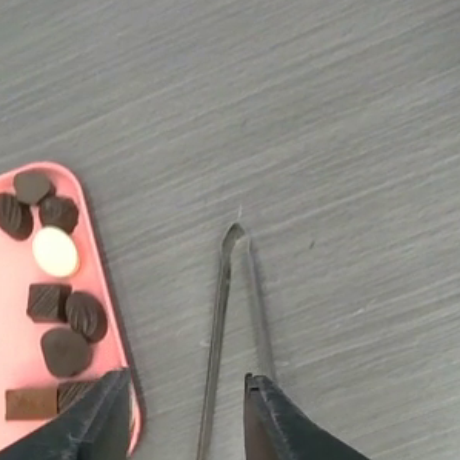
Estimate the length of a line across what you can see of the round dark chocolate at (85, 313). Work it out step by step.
Actual size ≈ 3.5 cm
Edges: (68, 296), (106, 334)
Apparent size = √((106 − 68)² + (334 − 296)²) = 54 px
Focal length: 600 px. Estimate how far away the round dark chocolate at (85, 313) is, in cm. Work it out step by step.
Distance from the camera = focal length × actual size ÷ apparent size = 600 × 3.5 ÷ 54 = 38.9 cm
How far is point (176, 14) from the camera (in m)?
0.440
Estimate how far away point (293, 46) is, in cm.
41.6
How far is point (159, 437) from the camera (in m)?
0.381
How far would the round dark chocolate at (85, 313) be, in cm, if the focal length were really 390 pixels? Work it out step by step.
Distance from the camera = focal length × actual size ÷ apparent size = 390 × 3.5 ÷ 54 = 25.3 cm
